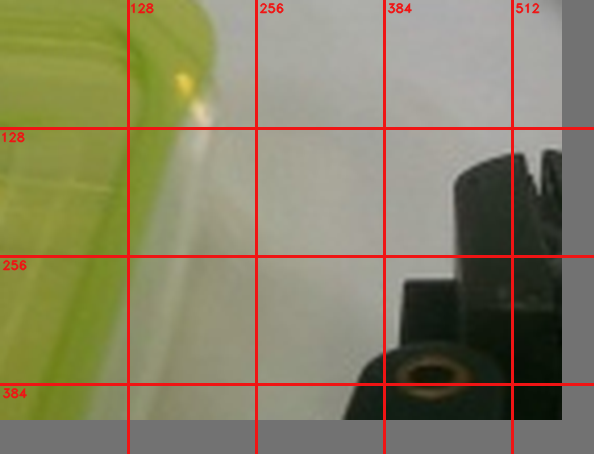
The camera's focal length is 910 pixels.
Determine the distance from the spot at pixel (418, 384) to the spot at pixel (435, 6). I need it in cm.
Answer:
14.1 centimeters
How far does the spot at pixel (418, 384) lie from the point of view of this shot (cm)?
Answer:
7.2 centimeters
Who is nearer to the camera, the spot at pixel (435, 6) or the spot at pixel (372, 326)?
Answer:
the spot at pixel (372, 326)
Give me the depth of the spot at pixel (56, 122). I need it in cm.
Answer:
20.9 centimeters
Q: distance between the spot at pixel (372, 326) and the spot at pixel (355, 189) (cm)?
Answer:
2.9 centimeters
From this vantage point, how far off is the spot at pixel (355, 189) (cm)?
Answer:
18.3 centimeters
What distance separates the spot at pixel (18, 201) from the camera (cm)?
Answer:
20.3 centimeters
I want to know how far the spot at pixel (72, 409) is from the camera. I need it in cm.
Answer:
17.9 centimeters
